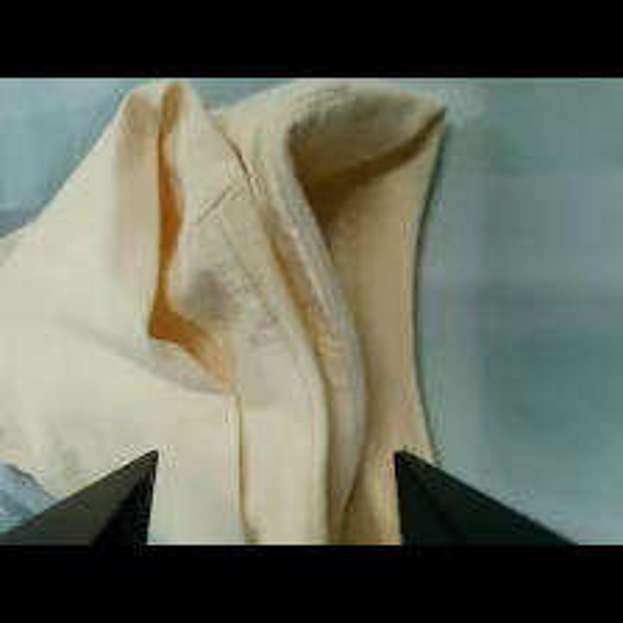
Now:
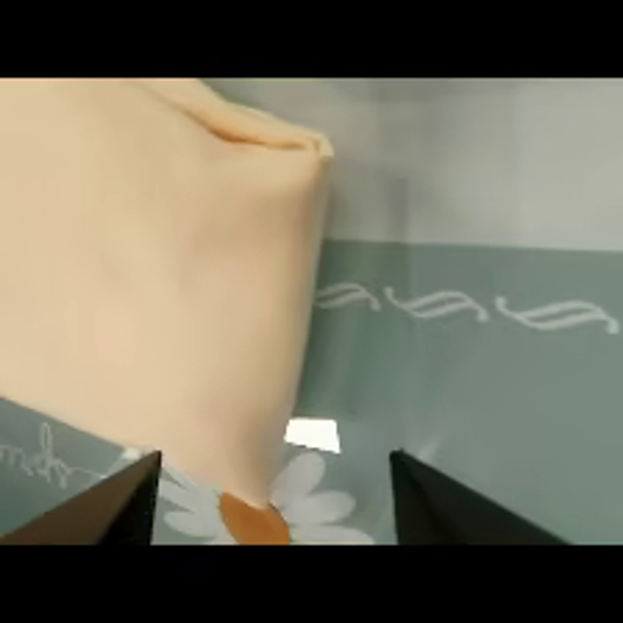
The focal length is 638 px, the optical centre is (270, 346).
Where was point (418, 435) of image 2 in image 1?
out of view
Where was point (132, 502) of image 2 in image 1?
on the gripper
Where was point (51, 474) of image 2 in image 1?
out of view
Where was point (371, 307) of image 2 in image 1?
out of view
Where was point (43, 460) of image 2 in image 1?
out of view
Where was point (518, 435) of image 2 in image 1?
out of view
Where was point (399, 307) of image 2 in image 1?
out of view
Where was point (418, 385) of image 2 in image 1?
out of view
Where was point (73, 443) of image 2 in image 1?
out of view
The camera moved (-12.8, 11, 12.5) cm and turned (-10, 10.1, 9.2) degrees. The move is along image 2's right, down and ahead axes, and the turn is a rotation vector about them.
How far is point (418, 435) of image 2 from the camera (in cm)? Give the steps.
In image 1: out of view, so can't triangulate
Depth ≈ 22.0 cm
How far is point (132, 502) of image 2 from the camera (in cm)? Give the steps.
In image 1: it moves with the camera, so can't triangulate
Depth ≈ 16.3 cm
